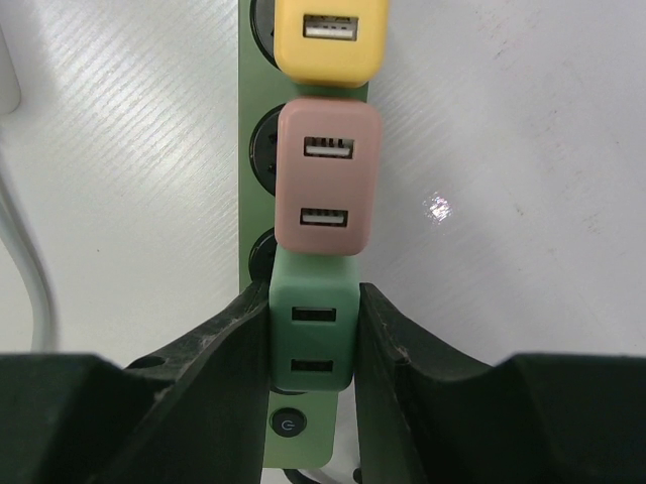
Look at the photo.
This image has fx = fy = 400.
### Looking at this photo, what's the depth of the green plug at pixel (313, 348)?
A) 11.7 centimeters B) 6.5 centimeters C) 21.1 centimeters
A

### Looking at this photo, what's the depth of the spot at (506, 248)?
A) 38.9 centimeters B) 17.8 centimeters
B

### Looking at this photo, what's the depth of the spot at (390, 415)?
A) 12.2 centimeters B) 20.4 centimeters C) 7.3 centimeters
C

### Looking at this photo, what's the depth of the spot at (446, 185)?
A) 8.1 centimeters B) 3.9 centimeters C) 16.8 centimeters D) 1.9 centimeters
C

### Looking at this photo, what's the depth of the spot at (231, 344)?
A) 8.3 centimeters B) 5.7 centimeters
A

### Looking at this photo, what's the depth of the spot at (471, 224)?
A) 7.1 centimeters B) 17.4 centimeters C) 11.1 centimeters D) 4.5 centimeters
B

